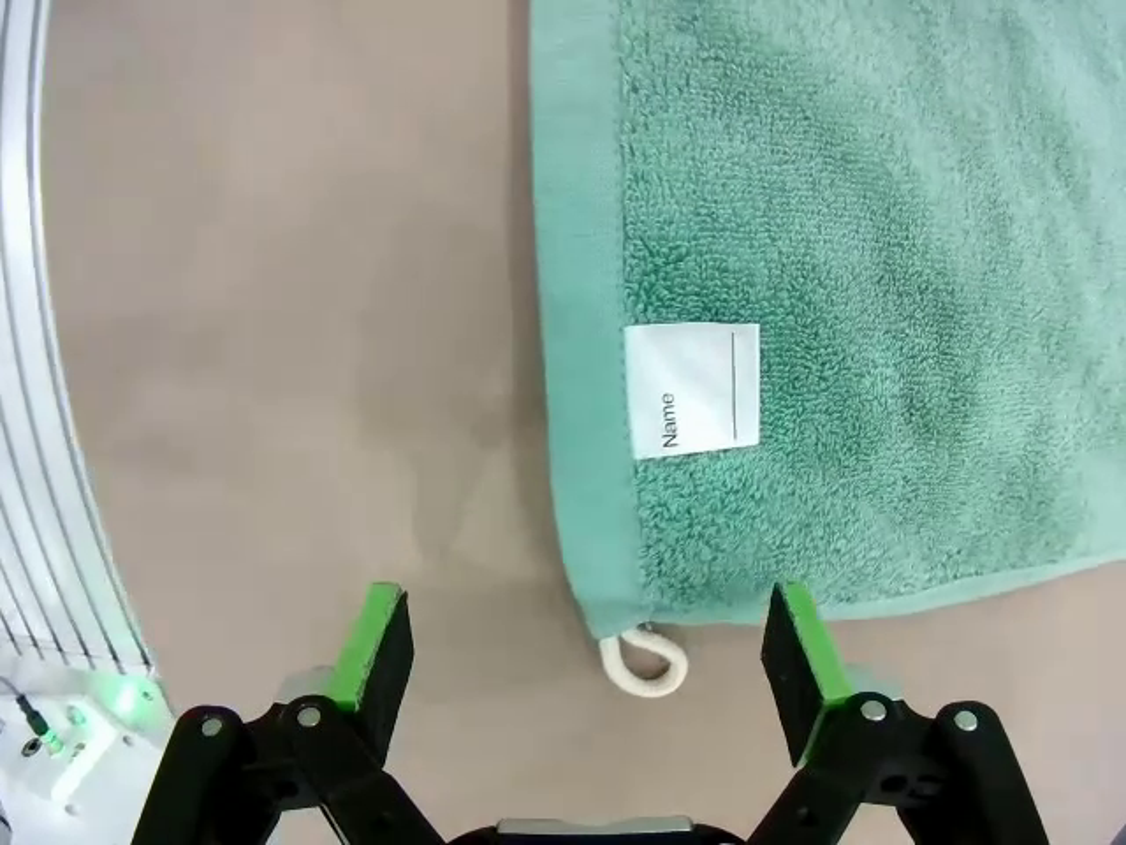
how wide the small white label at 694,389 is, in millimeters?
It's about 32 millimeters across.

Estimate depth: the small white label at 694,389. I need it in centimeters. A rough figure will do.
The depth is 15 centimeters.

